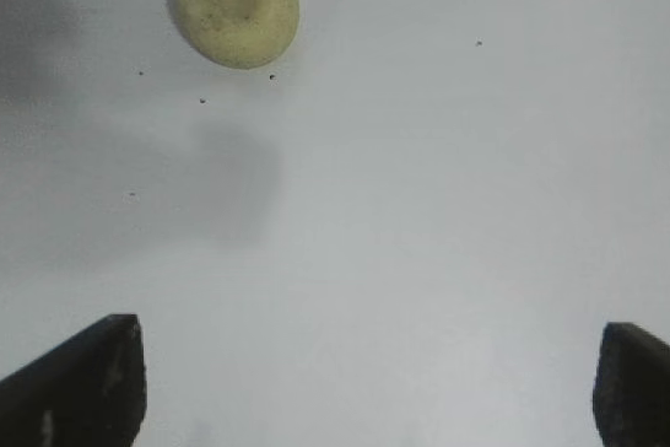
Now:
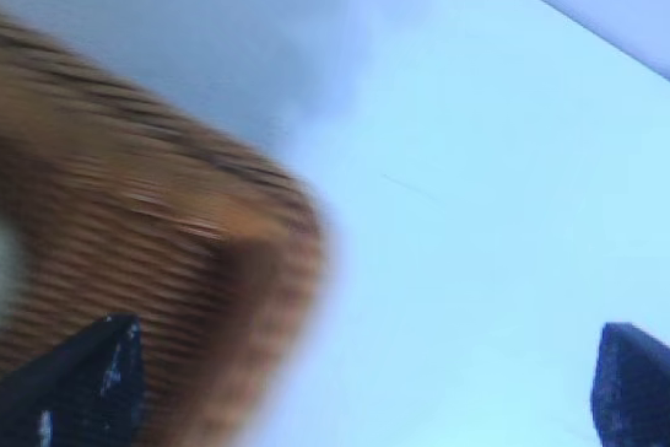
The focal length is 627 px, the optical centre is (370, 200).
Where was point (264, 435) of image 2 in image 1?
out of view
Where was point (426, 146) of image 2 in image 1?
out of view
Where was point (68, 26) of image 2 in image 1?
out of view
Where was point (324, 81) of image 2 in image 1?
out of view
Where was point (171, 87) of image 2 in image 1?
out of view
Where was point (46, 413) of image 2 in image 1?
on the gripper
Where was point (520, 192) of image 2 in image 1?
out of view
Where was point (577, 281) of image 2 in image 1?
out of view
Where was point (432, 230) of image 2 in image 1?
out of view
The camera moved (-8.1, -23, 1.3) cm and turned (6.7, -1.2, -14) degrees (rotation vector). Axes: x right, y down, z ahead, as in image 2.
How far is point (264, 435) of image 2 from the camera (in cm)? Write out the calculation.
Match in image 1: out of view, so can't triangulate
Depth ~ 27.5 cm
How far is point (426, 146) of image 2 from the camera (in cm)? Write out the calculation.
Match in image 1: out of view, so can't triangulate
Depth ~ 29.3 cm
